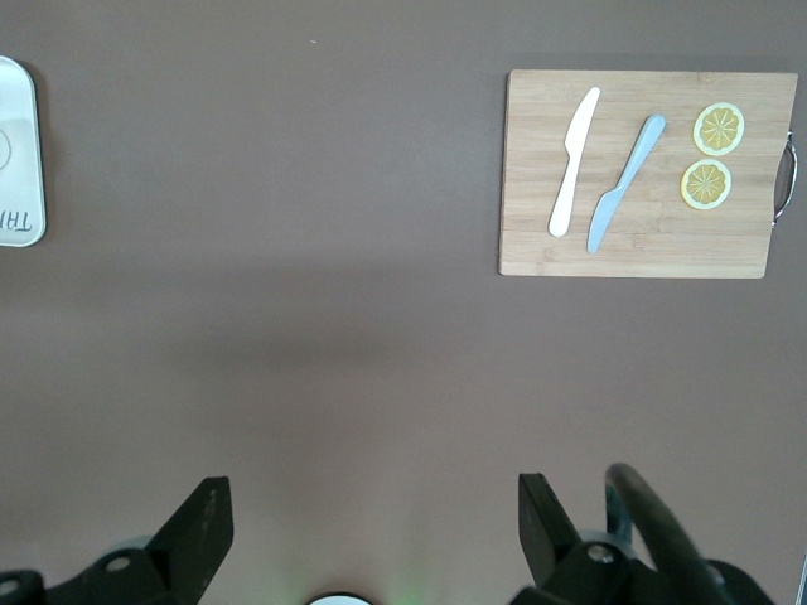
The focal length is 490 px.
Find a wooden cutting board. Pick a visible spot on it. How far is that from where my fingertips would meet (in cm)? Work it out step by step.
Where the fingertips would meet: pixel (374, 482), depth ≈ 16.4 cm
Wooden cutting board: pixel (657, 236), depth ≈ 59.1 cm
Forward = object depth - fingertip depth = 59.1 - 16.4 = 42.7 cm
Right of the fingertips ≈ 31.7 cm
Down from the fingertips ≈ -14.3 cm
Total distance = √(forward² + right² + down²) = √(42.7² + 31.7² + (-14.3)²) = 55.1 cm
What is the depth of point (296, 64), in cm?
56.8
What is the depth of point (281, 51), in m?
0.565
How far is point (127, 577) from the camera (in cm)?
9.9
